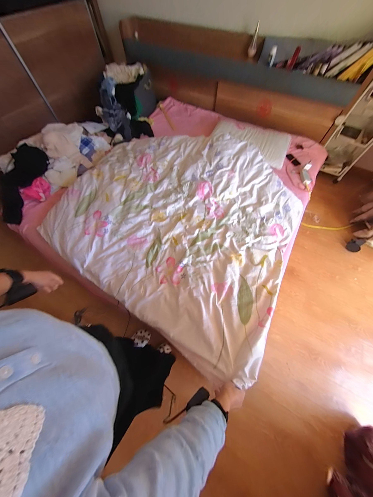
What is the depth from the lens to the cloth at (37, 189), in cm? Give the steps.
Edge pixels: (19, 191), (50, 191)
Real size parallel to the image plane ~ 23.0 cm
Apparent size = 50 - 19 = 31 px
Focal length ~ 160 px
Distance = focal length * real size / apparent size = 160 * 23.0 / 31 = 118.7 cm
